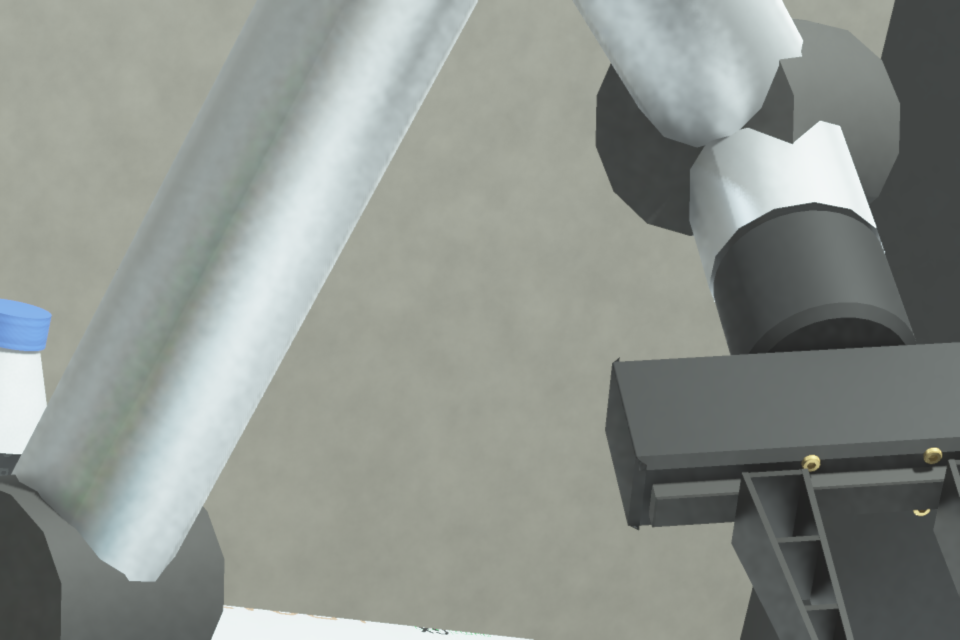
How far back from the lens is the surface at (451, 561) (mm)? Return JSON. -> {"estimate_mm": 3826}
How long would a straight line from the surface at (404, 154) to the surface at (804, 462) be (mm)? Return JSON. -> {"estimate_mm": 2865}
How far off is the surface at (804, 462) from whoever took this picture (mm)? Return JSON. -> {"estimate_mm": 825}
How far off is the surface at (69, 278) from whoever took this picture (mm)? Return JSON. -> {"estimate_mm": 3563}
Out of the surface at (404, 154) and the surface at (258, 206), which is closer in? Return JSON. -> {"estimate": "surface at (258, 206)"}
